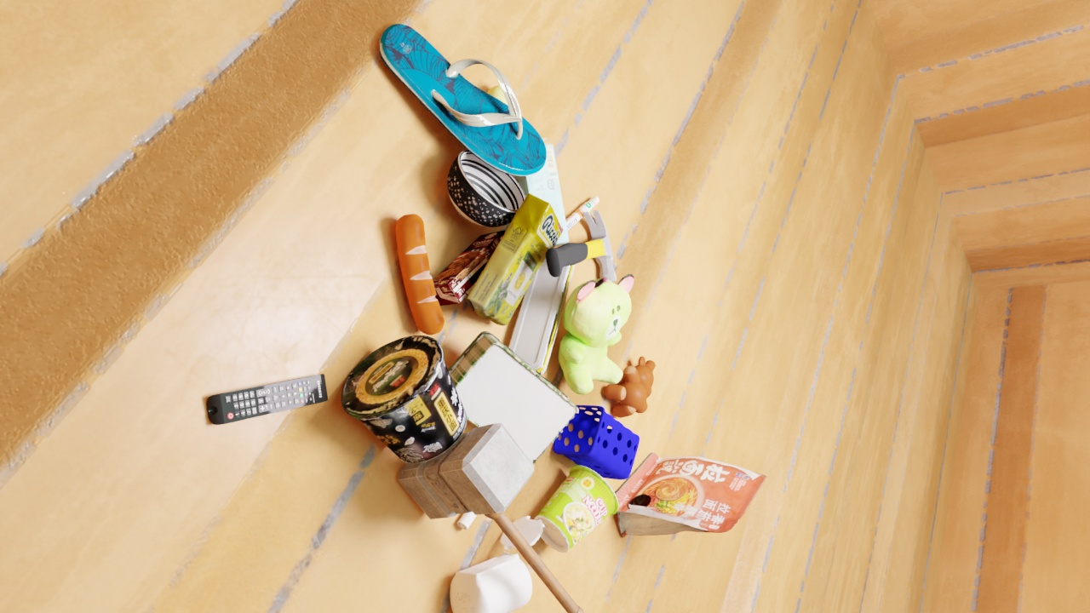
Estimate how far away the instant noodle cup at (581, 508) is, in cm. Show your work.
Edges: (541, 539), (608, 484)
Physical size ≈ 13.3 cm
Size in the image = √((608 − 541)² + (539 − 484)²) = 87 px
Focal length ≈ 780 px
Distance from the camera = focal length × physical size / size in the image = 780 × 13.3 / 87 = 119.2 cm
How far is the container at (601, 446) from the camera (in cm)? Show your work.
Edges: (558, 435), (631, 473)
Physical size ≈ 13.4 cm
Size in the image = √((631 − 558)² + (473 − 435)²) = 82 px
Distance from the camera = focal length × physical size / size in the image = 780 × 13.4 / 82 = 127.5 cm
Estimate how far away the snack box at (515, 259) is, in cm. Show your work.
Edges: (550, 204), (483, 317)
Physical size ≈ 18.8 cm
Size in the image = √((550 − 483)² + (317 − 204)²) = 131 px
Distance from the camera = focal length × physical size / size in the image = 780 × 18.8 / 131 = 111.9 cm
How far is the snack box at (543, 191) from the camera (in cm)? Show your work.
Edges: (546, 142), (564, 243)
Physical size ≈ 16.1 cm
Size in the image = √((564 − 546)² + (243 − 142)²) = 103 px
Distance from the camera = focal length × physical size / size in the image = 780 × 16.1 / 103 = 121.9 cm
